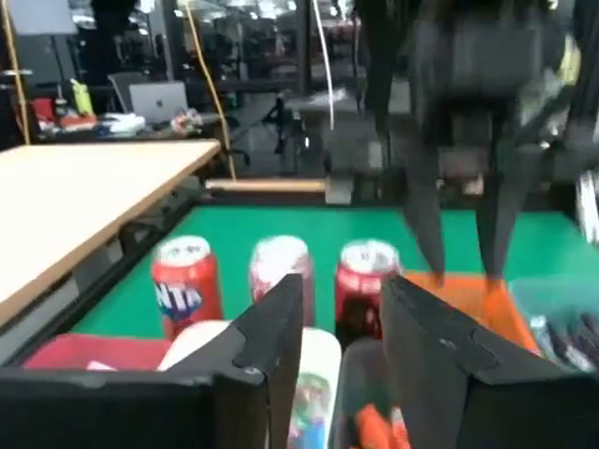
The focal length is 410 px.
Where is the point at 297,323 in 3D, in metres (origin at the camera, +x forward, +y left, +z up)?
(0.077, 0.000, -0.019)

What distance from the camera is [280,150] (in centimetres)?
400.8

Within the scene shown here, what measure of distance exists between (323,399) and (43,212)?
0.730m

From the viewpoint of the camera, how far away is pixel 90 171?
1.068m

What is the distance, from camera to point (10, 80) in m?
1.981

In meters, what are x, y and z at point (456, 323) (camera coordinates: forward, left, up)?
(0.076, -0.030, -0.019)

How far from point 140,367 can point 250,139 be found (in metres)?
3.759

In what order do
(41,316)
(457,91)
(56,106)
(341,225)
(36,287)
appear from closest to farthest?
1. (457,91)
2. (41,316)
3. (36,287)
4. (341,225)
5. (56,106)

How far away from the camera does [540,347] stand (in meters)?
0.406

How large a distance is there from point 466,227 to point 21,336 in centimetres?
68.0

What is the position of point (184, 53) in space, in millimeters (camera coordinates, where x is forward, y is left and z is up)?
(3414, 977, 1451)

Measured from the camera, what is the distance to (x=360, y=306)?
0.364 metres

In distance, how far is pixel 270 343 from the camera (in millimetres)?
68

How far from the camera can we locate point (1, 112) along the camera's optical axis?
204.5 centimetres

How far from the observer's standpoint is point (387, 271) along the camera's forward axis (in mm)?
357

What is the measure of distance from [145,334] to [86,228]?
33.0 cm

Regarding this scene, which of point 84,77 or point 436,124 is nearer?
point 436,124

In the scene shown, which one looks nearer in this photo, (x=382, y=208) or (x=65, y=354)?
(x=65, y=354)

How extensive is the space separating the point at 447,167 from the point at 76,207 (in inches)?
30.74

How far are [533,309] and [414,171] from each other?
30.1 centimetres

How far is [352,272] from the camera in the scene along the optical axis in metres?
0.362

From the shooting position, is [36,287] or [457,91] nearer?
[457,91]

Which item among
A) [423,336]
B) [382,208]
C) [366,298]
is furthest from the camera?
[382,208]
